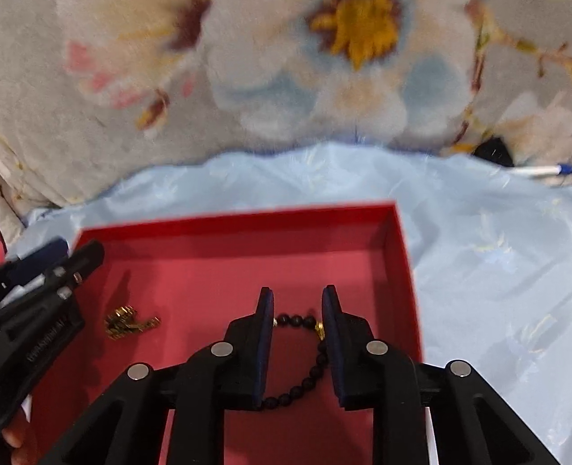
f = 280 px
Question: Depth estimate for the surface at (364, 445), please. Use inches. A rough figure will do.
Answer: 4 in

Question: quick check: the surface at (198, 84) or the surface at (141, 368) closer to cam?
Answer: the surface at (141, 368)

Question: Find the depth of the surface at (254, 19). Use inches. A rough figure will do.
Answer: 6 in

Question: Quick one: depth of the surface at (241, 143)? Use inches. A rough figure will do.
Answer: 10 in

